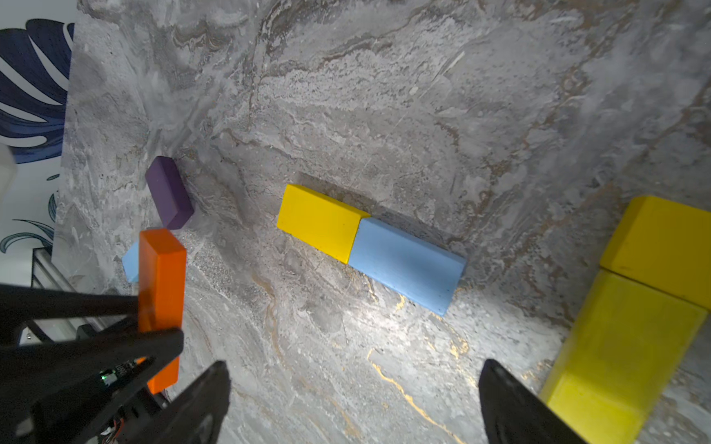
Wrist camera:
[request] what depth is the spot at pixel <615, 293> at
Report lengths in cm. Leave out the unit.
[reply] 10.8
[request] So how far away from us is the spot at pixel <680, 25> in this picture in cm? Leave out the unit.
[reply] 11.0
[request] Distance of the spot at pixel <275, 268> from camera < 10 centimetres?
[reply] No.
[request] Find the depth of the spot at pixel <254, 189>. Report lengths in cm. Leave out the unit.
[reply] 22.1
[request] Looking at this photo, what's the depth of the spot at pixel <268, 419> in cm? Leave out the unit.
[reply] 21.8
